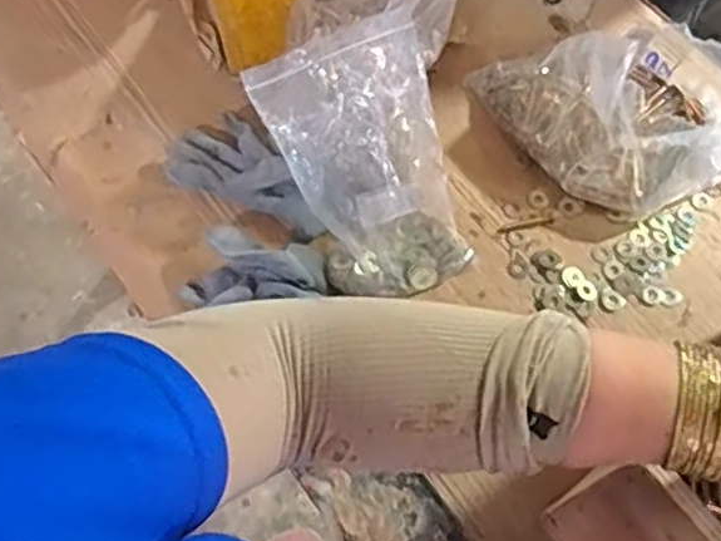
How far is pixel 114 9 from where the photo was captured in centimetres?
84.2

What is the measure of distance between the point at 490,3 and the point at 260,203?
0.35 metres

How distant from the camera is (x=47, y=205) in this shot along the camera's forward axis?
1.70 metres

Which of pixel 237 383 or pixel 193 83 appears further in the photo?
pixel 193 83

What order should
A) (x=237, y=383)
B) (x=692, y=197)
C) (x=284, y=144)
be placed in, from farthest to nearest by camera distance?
(x=692, y=197) > (x=284, y=144) > (x=237, y=383)

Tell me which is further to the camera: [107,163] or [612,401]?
[107,163]

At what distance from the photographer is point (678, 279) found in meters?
0.69

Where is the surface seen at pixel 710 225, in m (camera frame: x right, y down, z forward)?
(0.333, -0.043, 0.714)

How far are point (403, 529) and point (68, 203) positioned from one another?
0.43 meters

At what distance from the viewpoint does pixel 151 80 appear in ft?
2.54

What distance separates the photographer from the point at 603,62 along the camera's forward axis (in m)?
0.73

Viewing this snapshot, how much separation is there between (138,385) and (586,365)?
0.17 metres

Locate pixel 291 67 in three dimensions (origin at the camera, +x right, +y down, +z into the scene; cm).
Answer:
(-5.4, -16.3, 61.8)

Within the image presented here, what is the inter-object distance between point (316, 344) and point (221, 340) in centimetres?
3.7

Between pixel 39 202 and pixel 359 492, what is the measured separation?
132.9cm

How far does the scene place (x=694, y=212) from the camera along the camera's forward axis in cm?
72.0

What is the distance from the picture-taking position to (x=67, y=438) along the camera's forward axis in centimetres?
24.4

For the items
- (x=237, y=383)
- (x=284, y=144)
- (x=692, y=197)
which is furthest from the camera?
(x=692, y=197)

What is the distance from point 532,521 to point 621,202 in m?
0.30

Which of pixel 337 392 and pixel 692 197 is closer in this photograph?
pixel 337 392

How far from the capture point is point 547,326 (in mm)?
317

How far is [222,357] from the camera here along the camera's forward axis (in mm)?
297

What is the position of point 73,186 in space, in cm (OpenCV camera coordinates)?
(-27.1, -8.0, 74.9)
